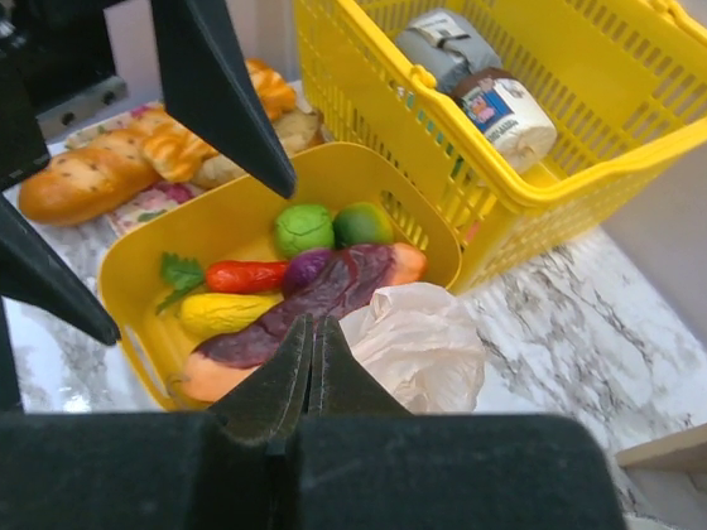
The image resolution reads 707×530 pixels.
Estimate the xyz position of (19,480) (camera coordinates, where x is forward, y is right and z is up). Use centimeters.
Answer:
(3.1, -2.1, -1.4)

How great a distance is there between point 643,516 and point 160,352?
0.499 meters

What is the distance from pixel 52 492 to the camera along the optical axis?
1.19 inches

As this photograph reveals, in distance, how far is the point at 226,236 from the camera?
0.539 m

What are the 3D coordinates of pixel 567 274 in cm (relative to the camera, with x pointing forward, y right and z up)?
(62.6, 26.7, -1.2)

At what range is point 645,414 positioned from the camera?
21.38 inches

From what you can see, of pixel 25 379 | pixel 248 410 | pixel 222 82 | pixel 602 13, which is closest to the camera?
pixel 248 410

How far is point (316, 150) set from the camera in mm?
524

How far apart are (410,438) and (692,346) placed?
0.694 meters

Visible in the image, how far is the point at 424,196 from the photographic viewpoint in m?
0.515

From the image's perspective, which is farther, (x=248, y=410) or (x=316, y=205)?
(x=316, y=205)

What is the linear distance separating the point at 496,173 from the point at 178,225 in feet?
0.981

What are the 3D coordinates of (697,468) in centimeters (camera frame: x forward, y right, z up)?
(48.5, 33.2, -19.7)

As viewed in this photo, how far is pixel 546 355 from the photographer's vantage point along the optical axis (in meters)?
0.565

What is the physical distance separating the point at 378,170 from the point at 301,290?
163 millimetres

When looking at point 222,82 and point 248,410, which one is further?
point 222,82

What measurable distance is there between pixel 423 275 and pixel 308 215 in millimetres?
143

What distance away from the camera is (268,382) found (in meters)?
0.094

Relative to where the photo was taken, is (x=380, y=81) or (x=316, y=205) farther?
(x=316, y=205)

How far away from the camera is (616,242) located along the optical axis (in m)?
0.663

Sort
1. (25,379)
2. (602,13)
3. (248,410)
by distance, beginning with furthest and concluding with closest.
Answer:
(602,13)
(25,379)
(248,410)

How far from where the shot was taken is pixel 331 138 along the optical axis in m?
0.679
